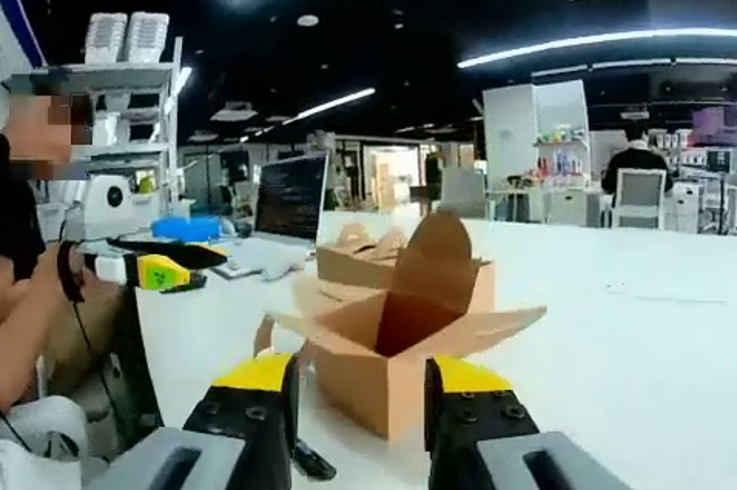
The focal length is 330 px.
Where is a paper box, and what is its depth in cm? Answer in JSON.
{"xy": [372, 336], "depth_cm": 31.2}
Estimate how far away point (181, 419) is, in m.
0.212
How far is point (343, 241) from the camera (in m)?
0.552
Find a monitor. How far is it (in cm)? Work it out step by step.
Position in the image: (292, 182)
Edges: (285, 238), (294, 159)
Apparent size = √((294 - 285)² + (238 - 159)²) = 80 px
Physical size ≈ 23.3 cm
Distance = focal length × physical size / apparent size = 330 × 23.3 / 80 = 96.1 cm
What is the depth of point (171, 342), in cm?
35.6
